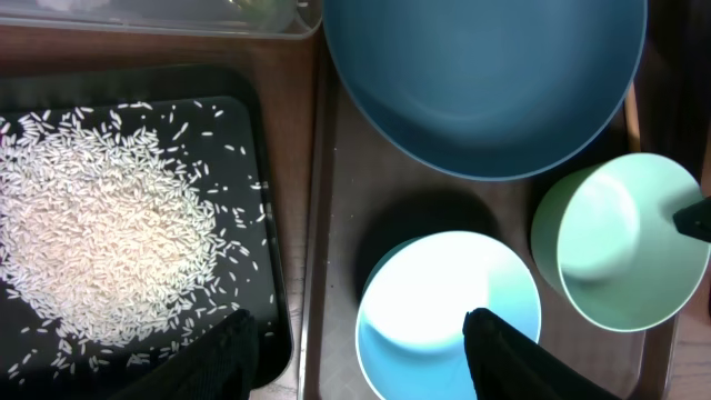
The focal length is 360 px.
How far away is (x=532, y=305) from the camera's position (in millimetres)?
239

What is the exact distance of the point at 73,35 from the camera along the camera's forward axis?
0.211 metres

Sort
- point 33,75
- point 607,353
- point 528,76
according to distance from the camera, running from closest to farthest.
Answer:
point 33,75 → point 528,76 → point 607,353

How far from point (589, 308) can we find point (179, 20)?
0.333 meters

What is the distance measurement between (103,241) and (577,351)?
356 millimetres

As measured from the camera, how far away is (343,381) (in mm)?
258

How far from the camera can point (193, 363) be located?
0.215ft

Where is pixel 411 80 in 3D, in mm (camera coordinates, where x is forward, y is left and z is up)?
(244, -36, 81)

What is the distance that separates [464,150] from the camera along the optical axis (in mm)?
242

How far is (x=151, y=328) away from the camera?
9.12 inches

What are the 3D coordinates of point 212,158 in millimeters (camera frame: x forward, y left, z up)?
(230, 93, 27)

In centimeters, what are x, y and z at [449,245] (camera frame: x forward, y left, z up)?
(25.5, -6.4, -3.1)

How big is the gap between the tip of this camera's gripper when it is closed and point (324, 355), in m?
0.177

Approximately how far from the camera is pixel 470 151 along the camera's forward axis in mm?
243

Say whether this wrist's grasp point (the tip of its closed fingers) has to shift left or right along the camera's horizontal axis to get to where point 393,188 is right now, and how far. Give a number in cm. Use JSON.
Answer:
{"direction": "right", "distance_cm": 2.6}

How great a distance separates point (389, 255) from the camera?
0.244 metres

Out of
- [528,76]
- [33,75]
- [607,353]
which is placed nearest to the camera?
[33,75]

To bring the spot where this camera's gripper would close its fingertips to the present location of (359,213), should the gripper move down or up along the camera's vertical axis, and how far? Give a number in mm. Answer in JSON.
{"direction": "up", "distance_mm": 25}

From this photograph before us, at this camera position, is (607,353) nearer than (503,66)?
No

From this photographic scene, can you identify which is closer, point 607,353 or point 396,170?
point 396,170

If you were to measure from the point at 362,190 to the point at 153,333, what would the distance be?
0.166m

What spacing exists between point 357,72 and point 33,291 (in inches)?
9.42

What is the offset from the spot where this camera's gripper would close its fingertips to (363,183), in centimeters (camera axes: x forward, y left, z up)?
(15.3, -0.5, 4.5)

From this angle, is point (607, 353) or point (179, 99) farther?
point (607, 353)

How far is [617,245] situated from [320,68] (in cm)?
26.2

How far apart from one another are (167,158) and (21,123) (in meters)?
0.082

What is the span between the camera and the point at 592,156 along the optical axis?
0.909 feet
